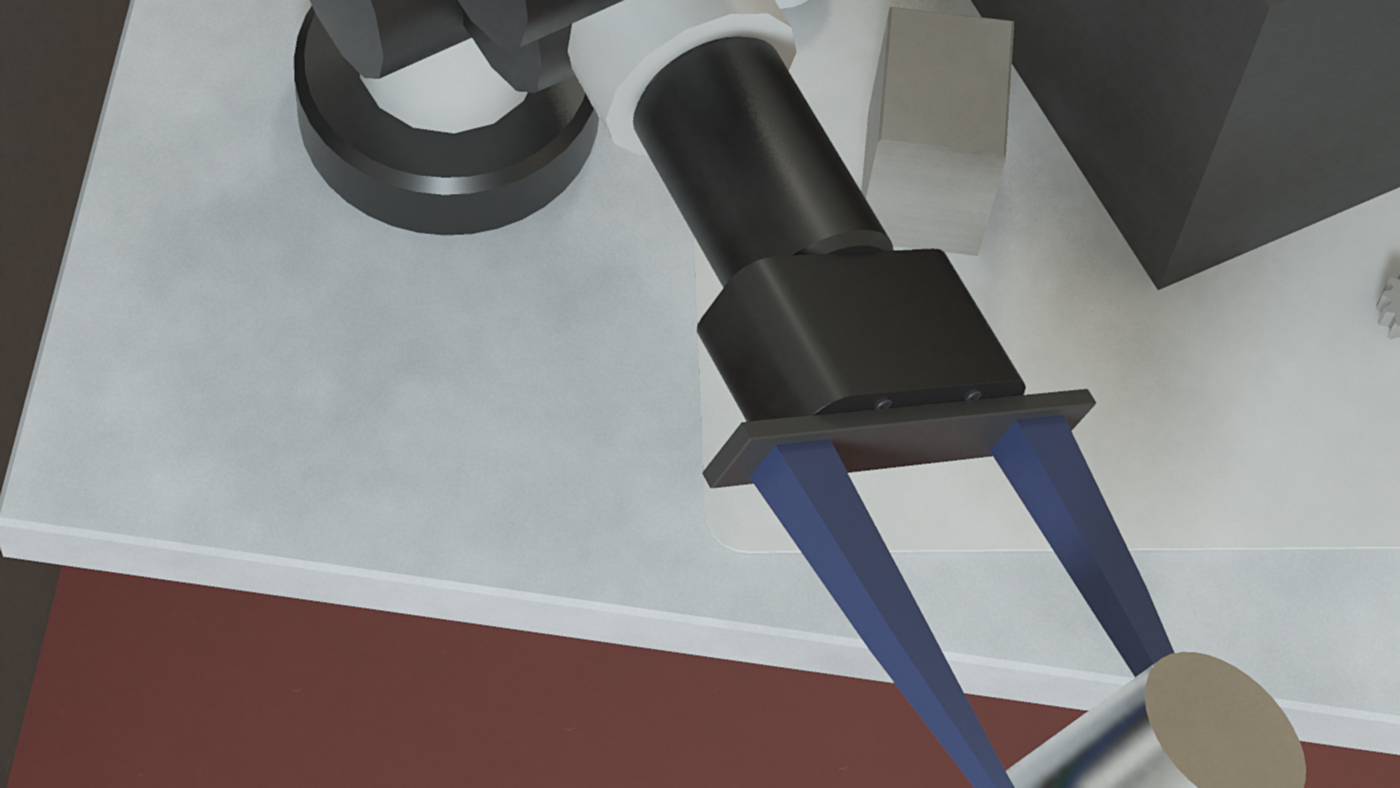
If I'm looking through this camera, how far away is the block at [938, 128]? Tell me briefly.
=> Looks like 39.4 inches.
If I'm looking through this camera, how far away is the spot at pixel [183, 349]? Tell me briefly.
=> Looks like 40.2 inches.
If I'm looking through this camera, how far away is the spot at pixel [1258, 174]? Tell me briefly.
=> Looks like 39.7 inches.
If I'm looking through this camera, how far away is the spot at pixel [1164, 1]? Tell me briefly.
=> Looks like 38.0 inches.
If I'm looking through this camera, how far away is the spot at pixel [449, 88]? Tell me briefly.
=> Looks like 39.4 inches.
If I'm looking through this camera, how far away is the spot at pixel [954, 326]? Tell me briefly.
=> Looks like 33.3 inches.
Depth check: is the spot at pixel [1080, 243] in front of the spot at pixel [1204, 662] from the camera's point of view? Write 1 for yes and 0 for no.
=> 0
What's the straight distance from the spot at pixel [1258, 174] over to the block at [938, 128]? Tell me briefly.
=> Just about 4.3 inches.
